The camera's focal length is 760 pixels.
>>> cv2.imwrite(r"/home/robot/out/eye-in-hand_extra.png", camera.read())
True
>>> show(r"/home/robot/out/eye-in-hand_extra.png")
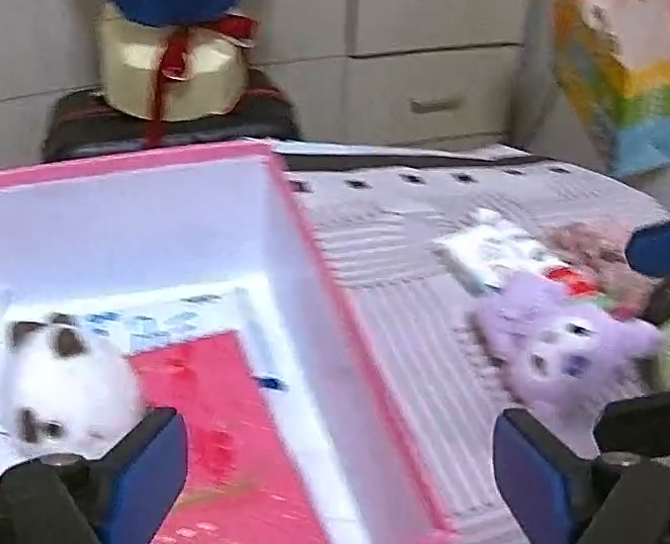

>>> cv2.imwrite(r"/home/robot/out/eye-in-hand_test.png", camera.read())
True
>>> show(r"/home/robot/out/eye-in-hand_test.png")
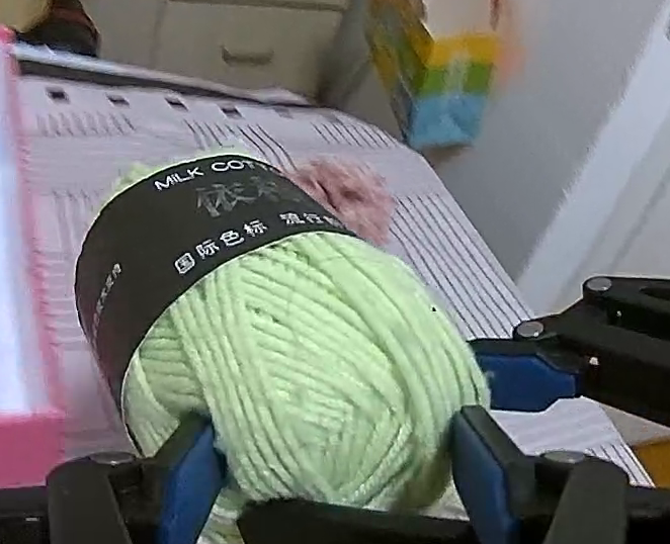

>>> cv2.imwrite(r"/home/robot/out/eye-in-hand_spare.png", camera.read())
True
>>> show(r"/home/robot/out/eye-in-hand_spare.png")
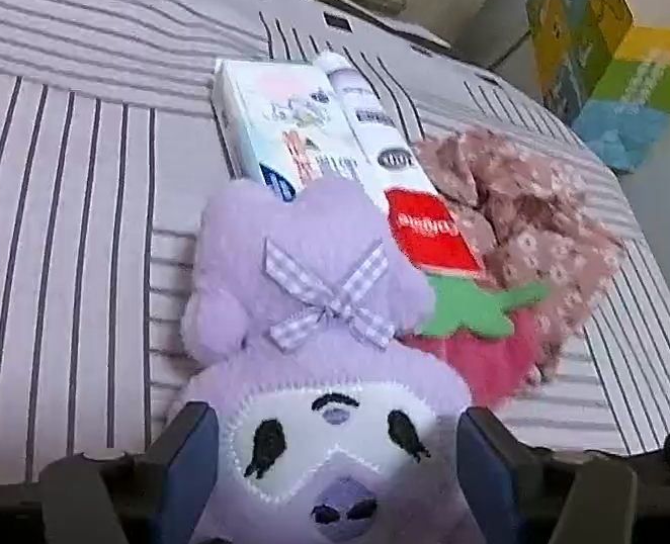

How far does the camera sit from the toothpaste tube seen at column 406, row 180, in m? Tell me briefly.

Around 0.269 meters.

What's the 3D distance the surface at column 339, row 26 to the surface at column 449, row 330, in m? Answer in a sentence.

It's about 0.246 meters.

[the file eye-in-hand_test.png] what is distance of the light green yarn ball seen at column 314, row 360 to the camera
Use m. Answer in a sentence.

It's 0.145 meters away.

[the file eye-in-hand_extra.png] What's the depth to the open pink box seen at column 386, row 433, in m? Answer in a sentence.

The depth is 0.328 meters.

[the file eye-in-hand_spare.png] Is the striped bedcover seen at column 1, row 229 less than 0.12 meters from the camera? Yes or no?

no

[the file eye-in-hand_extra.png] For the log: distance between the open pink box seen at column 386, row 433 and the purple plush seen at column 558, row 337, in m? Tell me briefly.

Estimated: 0.180 meters.

